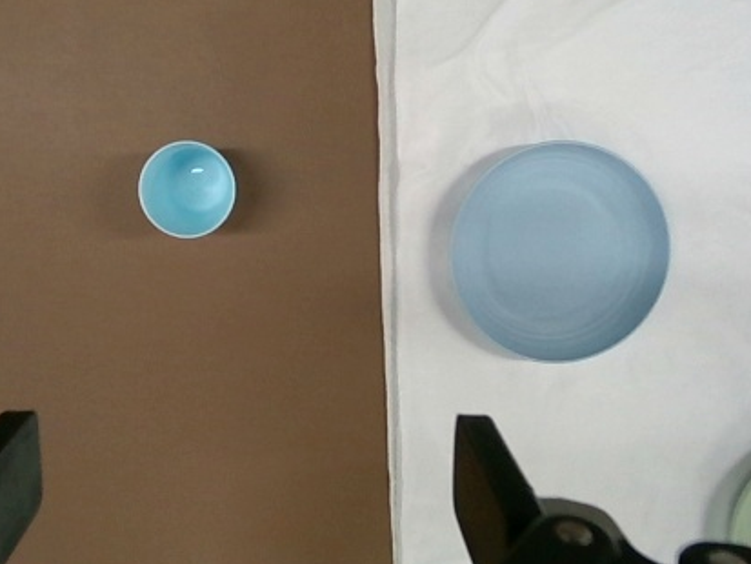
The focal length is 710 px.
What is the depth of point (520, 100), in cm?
63.0
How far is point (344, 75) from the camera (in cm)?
63.3
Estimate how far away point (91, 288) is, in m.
0.644
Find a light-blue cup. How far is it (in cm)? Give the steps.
Pixel: (186, 177)
Opposite edges: (139, 189), (235, 189)
Apparent span = 235 - 139 = 96 px
Real span ≈ 8.1 cm
Distance from the camera = focal length * real span / apparent span = 710 * 8.1 / 96 = 59.9 cm
